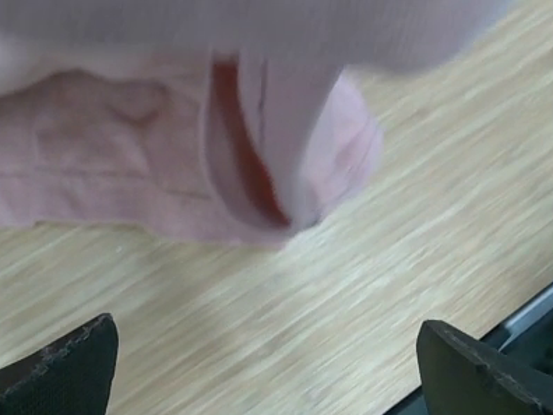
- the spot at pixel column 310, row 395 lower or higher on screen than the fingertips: lower
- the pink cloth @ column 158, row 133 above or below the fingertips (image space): above
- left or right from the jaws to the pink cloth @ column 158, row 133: left
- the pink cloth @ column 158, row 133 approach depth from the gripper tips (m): 0.15
